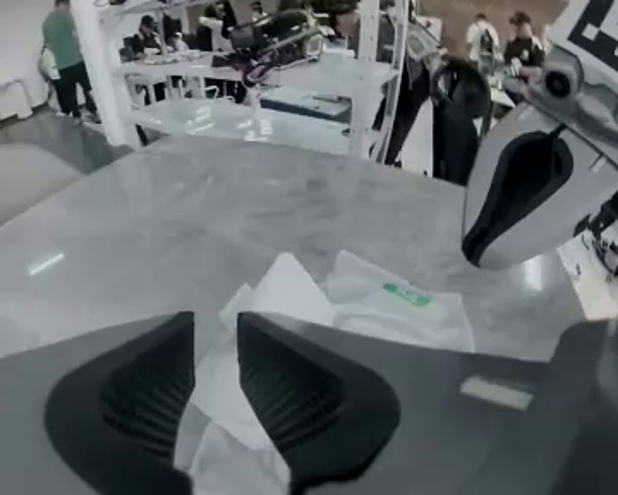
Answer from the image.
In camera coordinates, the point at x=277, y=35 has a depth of 91.5cm.
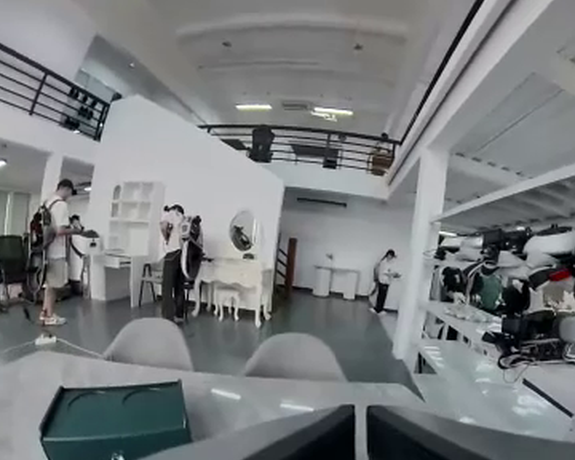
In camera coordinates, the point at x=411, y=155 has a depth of 330.2cm.
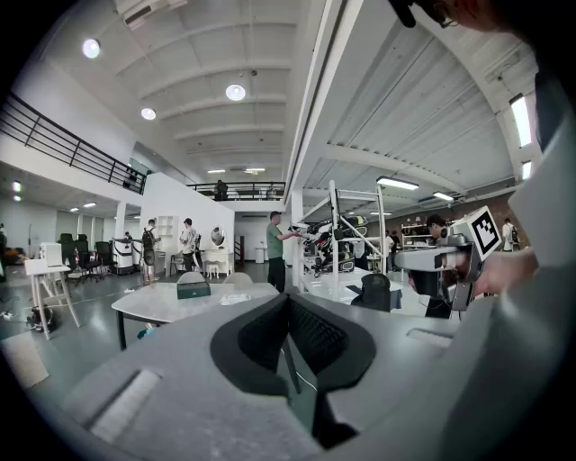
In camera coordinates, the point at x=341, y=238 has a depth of 123.4cm.
